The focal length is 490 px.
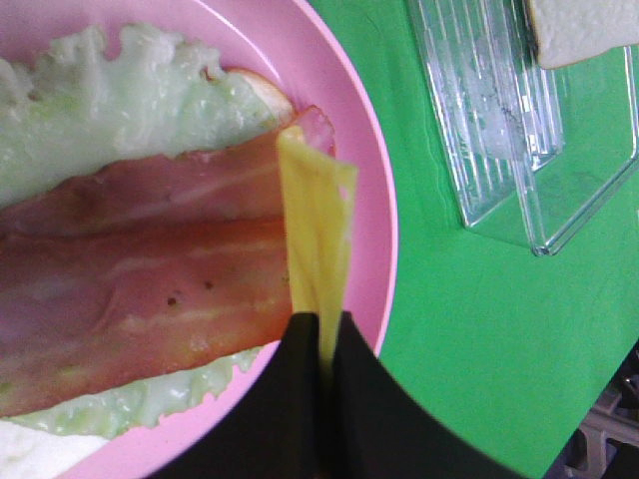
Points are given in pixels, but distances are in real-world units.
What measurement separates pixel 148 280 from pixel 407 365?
0.17 m

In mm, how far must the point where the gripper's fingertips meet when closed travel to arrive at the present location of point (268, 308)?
43

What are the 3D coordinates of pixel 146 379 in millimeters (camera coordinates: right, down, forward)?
(-51, 48, 148)

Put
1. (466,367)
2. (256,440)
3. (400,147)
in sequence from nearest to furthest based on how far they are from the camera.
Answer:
(256,440) < (400,147) < (466,367)

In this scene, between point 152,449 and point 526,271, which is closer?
point 152,449

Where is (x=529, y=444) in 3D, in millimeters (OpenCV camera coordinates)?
(154, 165, 361)

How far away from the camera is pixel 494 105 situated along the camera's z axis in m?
0.22

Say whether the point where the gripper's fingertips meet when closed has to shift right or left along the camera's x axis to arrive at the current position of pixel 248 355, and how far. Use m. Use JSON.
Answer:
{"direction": "left", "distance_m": 0.024}

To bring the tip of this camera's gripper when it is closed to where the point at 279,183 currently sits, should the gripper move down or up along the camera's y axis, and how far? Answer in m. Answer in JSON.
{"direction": "up", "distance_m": 0.043}

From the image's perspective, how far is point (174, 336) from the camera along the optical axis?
0.14m

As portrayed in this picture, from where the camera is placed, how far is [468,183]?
0.916 ft

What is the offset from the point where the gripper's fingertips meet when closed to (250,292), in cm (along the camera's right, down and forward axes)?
(-2.1, -0.8, 3.6)

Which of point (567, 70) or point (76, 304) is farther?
point (567, 70)

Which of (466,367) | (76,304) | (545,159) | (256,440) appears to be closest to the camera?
(256,440)

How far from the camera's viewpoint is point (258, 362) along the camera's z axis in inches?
7.68

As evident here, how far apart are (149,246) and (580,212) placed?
0.755 feet

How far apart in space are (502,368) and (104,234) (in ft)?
0.92

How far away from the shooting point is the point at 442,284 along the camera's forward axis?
0.28 meters

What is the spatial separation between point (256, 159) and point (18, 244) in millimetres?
69

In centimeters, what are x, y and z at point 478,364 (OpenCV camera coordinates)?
(10.1, 9.2, 31.0)

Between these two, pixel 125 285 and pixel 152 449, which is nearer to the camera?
pixel 125 285

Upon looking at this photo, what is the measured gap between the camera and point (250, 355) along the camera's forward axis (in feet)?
0.56

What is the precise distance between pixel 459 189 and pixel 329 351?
0.20 m

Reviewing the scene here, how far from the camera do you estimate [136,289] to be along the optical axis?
0.14 metres

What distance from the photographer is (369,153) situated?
19.6cm

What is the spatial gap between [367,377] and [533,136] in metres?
0.28

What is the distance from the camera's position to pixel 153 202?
141 mm
